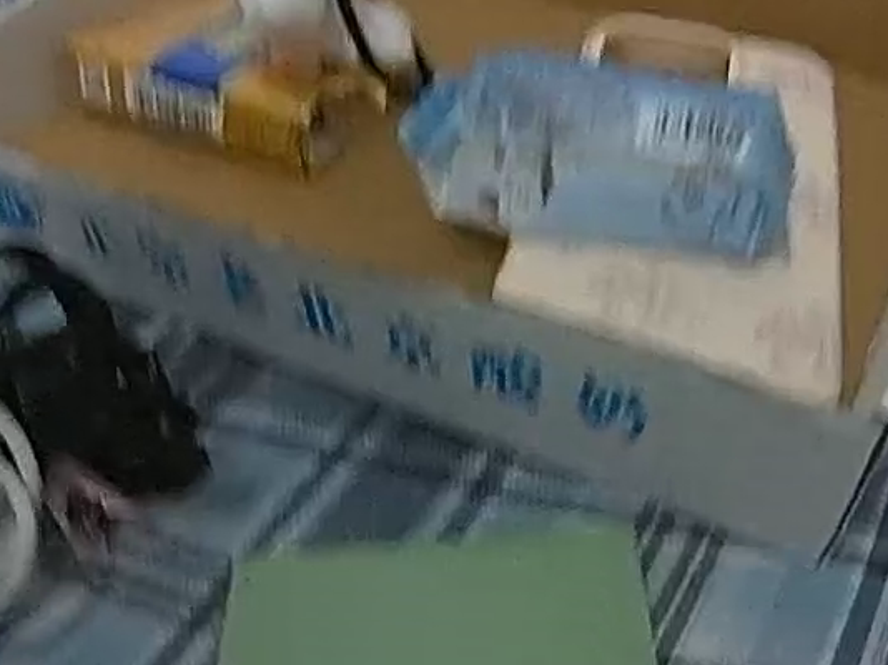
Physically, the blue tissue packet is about 83 millimeters in length.
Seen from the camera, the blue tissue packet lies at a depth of 204 millimeters.
